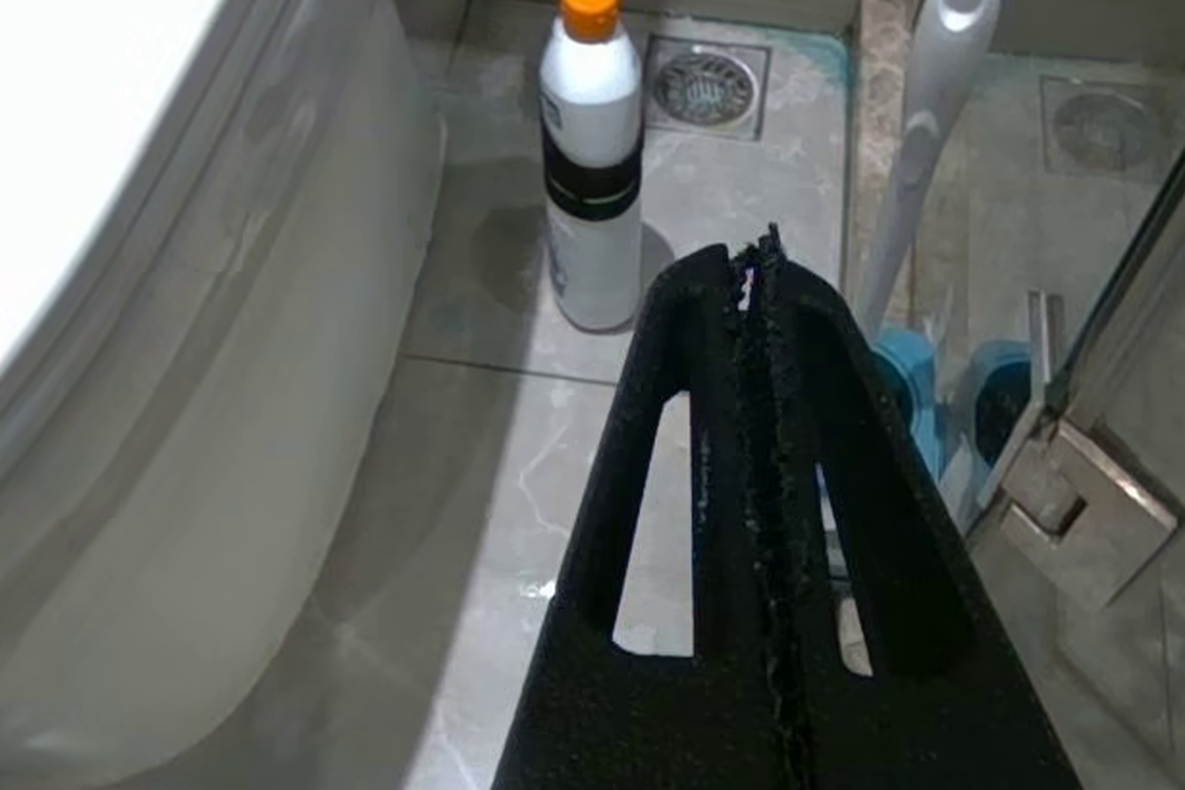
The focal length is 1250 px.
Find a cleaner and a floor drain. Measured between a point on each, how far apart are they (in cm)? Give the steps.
Cleaner: pixel (594, 158), depth ≈ 74.7 cm
Floor drain: pixel (708, 83), depth ≈ 103.1 cm
Gap across the image ≈ 14.0 cm
Depth gap = 103.1 − 74.7 = 28.4 cm
Distance = √(gap across the image² + depth gap²) = √(14.0² + 28.4²) = 31.7 cm
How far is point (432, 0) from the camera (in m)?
1.06
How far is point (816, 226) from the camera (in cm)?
94.8
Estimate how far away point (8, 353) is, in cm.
36.1
